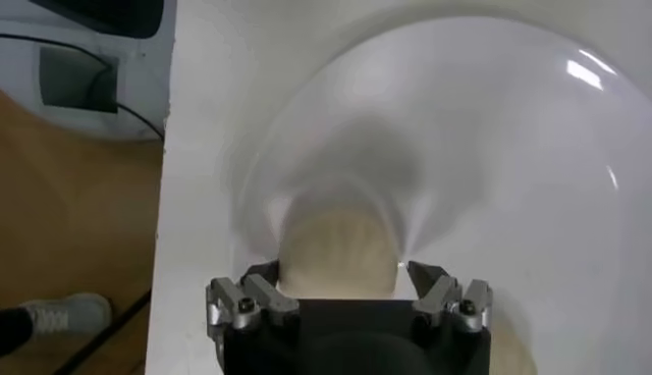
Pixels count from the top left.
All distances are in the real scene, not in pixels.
the spot at pixel [164, 70]–the spot at pixel [321, 305] distance: 75.0 centimetres.
the spot at pixel [141, 194] depth (from camera): 101.4 centimetres.
point-to-point distance the spot at pixel [635, 279]–the spot at pixel [558, 122]: 12.7 centimetres.
depth to the spot at pixel [250, 220]: 22.3 centimetres.
closest between the spot at pixel [321, 305] and the spot at pixel [164, 70]: The spot at pixel [321, 305].
the spot at pixel [232, 186] distance from lens: 23.9 centimetres.
measured distance the spot at pixel [232, 186] to the spot at pixel [141, 194]: 92.2 centimetres.
